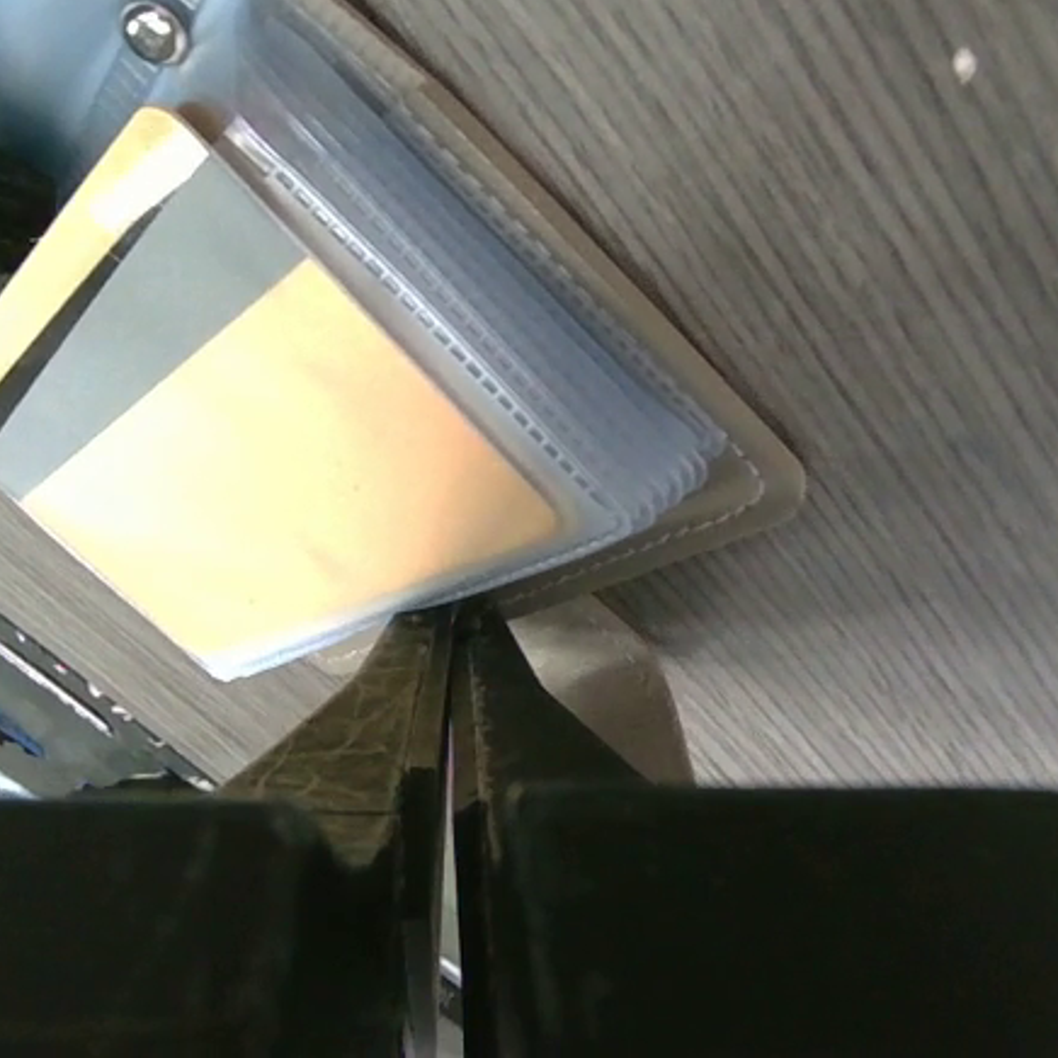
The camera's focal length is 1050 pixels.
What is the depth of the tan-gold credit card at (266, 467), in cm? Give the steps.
Actual span ≈ 5.7 cm
Edges: (34, 252), (404, 595)
Span in pixels = √((404 − 34)² + (595 − 252)²) = 505 px
Distance = focal length × actual span / span in pixels = 1050 × 5.7 / 505 = 11.9 cm
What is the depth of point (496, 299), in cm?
10.1
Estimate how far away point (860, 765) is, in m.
0.149
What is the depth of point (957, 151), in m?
0.081
